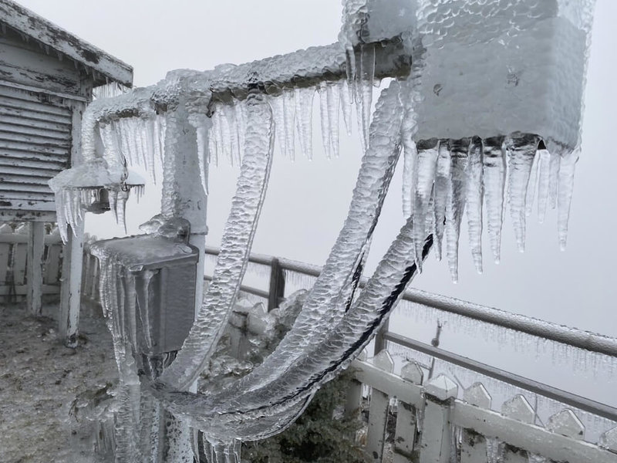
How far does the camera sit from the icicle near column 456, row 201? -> 1121 mm
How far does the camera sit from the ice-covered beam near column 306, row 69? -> 1456 mm
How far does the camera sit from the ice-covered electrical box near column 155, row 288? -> 1755 mm
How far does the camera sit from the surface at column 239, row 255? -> 1636 mm
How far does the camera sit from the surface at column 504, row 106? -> 1001 mm
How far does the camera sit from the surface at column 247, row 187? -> 1623 mm
